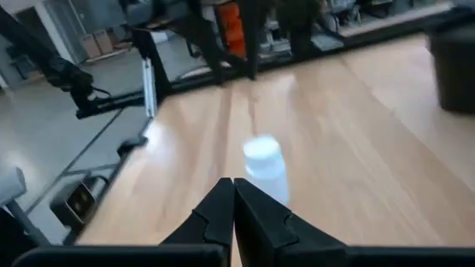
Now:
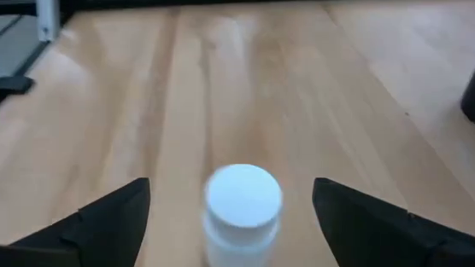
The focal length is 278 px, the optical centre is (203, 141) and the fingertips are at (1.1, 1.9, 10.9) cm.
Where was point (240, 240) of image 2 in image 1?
[260, 168]
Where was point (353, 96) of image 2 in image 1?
[355, 111]
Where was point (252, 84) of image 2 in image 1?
[287, 119]
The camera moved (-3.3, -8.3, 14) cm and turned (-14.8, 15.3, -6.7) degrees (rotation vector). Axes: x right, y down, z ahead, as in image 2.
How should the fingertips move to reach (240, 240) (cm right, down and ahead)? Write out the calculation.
Match in image 1: (260, 168)
Lens distortion: small
Without the rotation = (260, 168) rotated by (14.8, -15.3, 6.7) degrees = (186, 98)
Parallax in y = 98 - 240 = -142 px
Pixels from centre = 98 - 141 = -43 px
Depth = (focal length * move down - pixels from centre * move ahead) / parallax = (278 * (-8.3) - (-43) * 14) / (-142) = (-2307.4 - (-602)) / (-142) = -1705.4 / (-142) = 12.0 cm
Right of the camera = (x - centre x) * depth / focal length = (240 - 203) * 12.0 / 278 = 1.6 cm
Down from the camera = (y - centre y) * depth / focal length = (240 - 141) * 12.0 / 278 = 4.3 cm
From the fingertips = (right, down, depth) - fingertips = (1.6, 4.3, 12.0) - (1.1, 1.9, 10.9) = (0.5, 2.4, 1.1) cm
Would closing now pinch that exact spot? no
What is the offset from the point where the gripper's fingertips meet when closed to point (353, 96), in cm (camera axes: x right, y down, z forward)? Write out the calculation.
Match in image 1: (355, 111)
Lens distortion: small
Without the rotation = (355, 111) rotated by (14.8, -15.3, 6.7) degrees = (280, 55)
Parallax in x = 280 - 353 = -73 px
Pixels from centre = 280 - 203 = 77 px
Depth = (focal length * move right - pixels from centre * move ahead) / parallax = (278 * (-3.3) - 77 * 14) / (-73) = (-917.4 - 1078) / (-73) = -1995.4 / (-73) = 27.3 cm
Right of the camera = (x - centre x) * depth / focal length = (353 - 203) * 27.3 / 278 = 14.7 cm
Down from the camera = (y - centre y) * depth / focal length = (96 - 141) * 27.3 / 278 = -4.4 cm
From the fingertips = (right, down, depth) - fingertips = (14.7, -4.4, 27.3) - (1.1, 1.9, 10.9) = (13.6, -6.3, 16.4) cm
Would closing now pinch that exact spot? no
